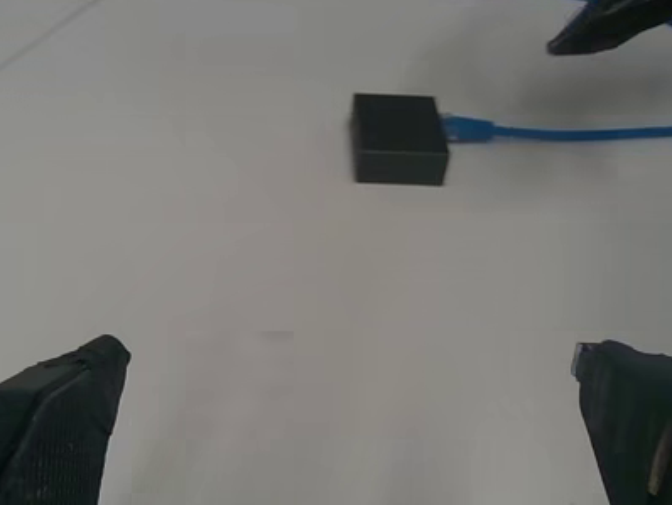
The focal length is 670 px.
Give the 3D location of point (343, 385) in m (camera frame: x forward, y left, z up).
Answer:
(0.229, -0.002, -0.045)

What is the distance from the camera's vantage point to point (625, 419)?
0.088 metres

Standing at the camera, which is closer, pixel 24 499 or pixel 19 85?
pixel 24 499

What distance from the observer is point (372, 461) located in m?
0.210

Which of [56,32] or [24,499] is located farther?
[56,32]

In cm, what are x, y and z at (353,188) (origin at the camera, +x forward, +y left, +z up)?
(31.2, -0.8, 2.9)

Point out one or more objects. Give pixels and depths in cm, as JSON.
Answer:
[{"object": "box", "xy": [397, 139], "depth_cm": 32.2}]

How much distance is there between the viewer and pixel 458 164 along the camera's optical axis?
1.089 feet

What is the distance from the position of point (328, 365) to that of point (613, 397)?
14.9 centimetres

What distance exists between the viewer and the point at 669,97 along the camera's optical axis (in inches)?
15.75

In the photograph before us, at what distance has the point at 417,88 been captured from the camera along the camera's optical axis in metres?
0.373

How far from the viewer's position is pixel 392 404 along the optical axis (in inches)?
8.89

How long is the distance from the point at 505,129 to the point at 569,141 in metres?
0.034

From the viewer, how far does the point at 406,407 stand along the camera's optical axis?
226 millimetres

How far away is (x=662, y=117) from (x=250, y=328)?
269 mm

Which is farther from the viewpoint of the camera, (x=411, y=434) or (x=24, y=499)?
(x=411, y=434)

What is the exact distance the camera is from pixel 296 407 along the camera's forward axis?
0.720 feet

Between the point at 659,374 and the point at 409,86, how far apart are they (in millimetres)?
308
